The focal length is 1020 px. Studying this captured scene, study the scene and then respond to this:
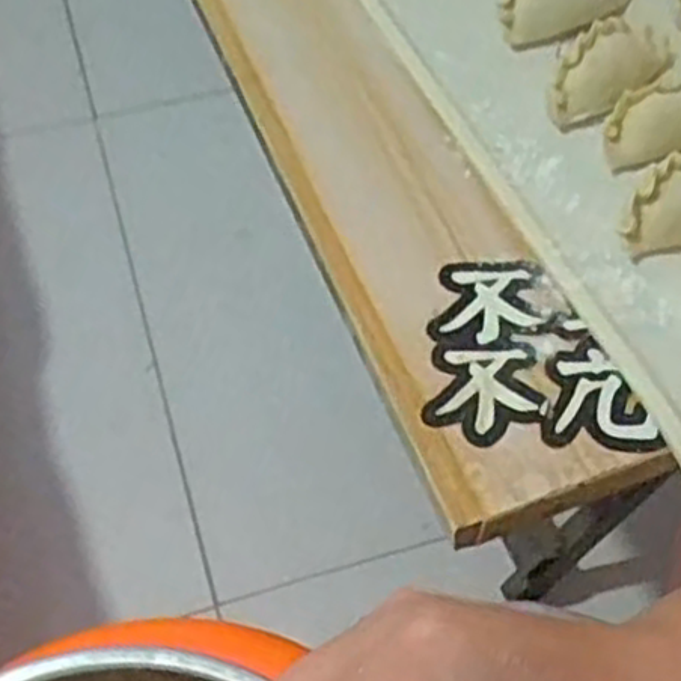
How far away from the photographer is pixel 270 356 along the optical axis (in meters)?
0.87

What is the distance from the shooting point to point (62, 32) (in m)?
1.29

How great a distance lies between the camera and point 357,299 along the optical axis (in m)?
0.34

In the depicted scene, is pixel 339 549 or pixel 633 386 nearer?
pixel 633 386

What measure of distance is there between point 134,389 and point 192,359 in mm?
70

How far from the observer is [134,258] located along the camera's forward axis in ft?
3.59

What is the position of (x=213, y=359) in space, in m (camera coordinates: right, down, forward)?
(-0.110, 0.019, 0.931)

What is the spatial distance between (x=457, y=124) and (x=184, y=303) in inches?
25.11

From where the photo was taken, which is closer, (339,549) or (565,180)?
(565,180)

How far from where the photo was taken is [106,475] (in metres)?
0.93

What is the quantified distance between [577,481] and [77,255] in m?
0.91

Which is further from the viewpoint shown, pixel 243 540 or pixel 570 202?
pixel 243 540

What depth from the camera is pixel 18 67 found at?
1248 mm

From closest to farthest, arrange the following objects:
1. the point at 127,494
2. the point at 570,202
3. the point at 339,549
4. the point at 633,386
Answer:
the point at 633,386 < the point at 570,202 < the point at 339,549 < the point at 127,494

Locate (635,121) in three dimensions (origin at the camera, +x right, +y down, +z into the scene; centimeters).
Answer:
(10.5, -7.7, 36.7)

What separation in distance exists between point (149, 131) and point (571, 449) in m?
0.95

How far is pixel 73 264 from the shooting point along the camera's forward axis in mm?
1117

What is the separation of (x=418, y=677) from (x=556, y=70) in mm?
245

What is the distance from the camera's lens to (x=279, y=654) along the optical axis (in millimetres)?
519

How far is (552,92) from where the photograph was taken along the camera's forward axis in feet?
1.25

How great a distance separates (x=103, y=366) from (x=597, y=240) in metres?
0.74

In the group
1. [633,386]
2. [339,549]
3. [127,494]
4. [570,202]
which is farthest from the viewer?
[127,494]

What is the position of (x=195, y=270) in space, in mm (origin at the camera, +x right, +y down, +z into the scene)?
(-133, -62, 998)
